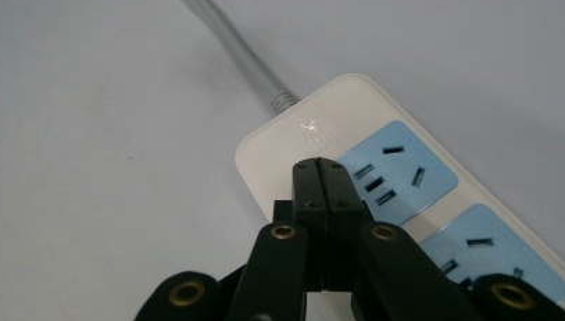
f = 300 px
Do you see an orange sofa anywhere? No
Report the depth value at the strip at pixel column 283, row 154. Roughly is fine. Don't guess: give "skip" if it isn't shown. 5 in
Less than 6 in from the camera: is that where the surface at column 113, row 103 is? No
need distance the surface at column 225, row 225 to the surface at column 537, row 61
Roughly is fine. 7 in
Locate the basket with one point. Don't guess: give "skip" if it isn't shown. skip
